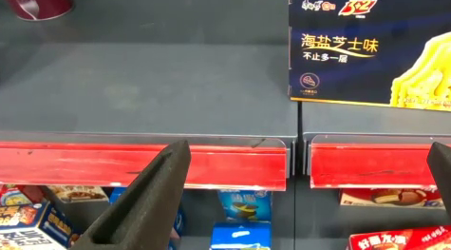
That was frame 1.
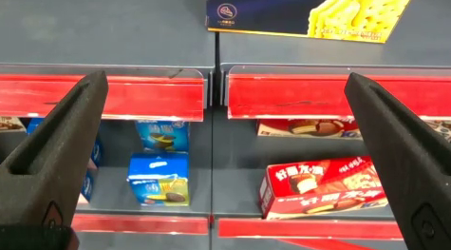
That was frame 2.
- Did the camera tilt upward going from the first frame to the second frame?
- no
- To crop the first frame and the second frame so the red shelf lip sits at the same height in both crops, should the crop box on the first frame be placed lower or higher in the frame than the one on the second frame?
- lower
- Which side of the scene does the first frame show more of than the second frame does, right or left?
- left
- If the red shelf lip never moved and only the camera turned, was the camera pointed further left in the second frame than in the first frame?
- no
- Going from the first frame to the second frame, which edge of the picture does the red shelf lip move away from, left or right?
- right
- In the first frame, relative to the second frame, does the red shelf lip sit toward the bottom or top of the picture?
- bottom
